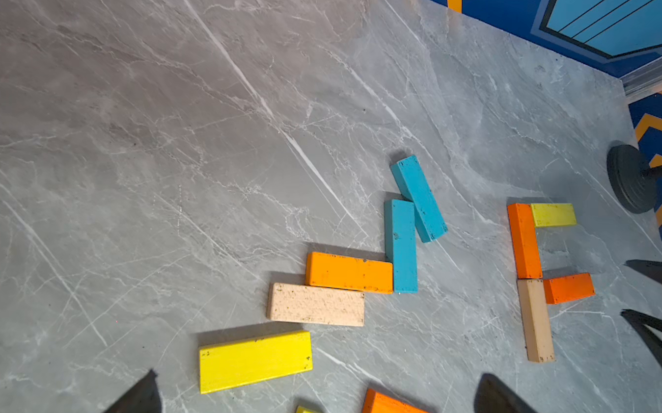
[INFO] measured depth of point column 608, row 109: 61.8cm
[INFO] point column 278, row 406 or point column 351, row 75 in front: Point column 278, row 406
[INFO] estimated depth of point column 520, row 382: 38.5cm
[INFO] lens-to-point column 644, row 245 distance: 56.4cm
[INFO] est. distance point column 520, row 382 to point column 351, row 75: 38.2cm
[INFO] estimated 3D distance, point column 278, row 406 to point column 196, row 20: 33.3cm
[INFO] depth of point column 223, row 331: 26.2cm
